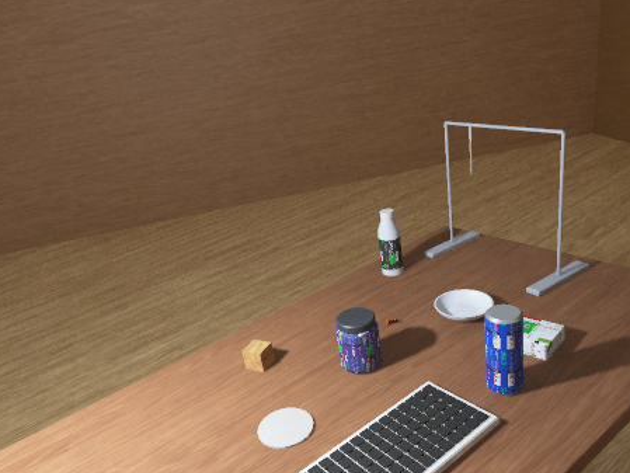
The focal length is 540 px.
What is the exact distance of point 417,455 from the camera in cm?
70.5

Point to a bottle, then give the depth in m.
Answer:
[390, 244], 1.215 m

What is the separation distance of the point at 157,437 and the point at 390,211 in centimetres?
67.0

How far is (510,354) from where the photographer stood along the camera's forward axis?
2.559ft

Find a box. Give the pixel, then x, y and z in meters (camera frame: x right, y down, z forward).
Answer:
(542, 337), at (0.373, 0.167, 0.886)

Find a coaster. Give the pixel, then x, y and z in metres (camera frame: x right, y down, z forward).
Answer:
(285,428), at (-0.046, 0.296, 0.811)

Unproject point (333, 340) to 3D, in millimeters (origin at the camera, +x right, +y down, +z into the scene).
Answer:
(35, 201, 1030)

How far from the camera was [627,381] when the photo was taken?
2.632 ft

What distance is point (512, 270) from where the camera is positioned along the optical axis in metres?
1.18

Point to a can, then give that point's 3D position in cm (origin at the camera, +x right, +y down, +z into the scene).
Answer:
(504, 348), at (27.3, 16.3, 77.8)

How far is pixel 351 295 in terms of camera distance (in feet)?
3.90

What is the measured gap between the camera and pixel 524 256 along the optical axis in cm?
123.3

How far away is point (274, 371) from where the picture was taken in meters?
0.96

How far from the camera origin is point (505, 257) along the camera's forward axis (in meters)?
1.24

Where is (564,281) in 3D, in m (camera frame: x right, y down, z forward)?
(0.502, 0.092, 1.095)
